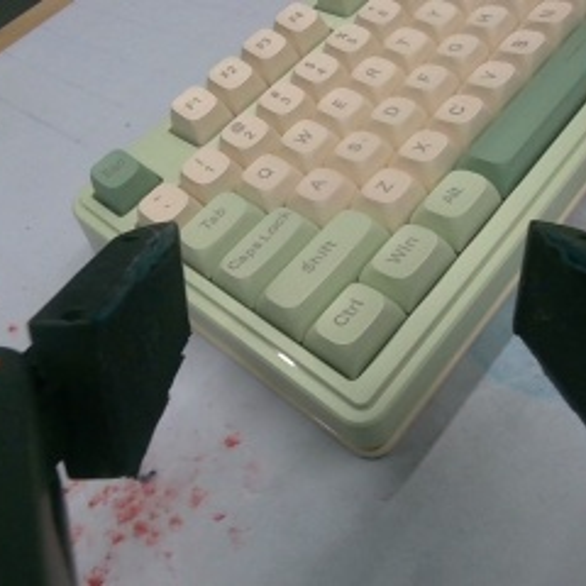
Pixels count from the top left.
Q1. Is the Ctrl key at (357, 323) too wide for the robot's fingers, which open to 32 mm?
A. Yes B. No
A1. B.

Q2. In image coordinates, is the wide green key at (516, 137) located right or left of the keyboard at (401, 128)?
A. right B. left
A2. A.

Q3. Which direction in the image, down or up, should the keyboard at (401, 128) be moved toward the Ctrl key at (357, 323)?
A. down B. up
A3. A.

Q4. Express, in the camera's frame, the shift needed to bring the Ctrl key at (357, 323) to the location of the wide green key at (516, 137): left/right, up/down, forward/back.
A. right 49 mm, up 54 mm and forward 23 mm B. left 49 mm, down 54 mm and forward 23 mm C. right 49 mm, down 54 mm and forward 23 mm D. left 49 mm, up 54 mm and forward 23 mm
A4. A.

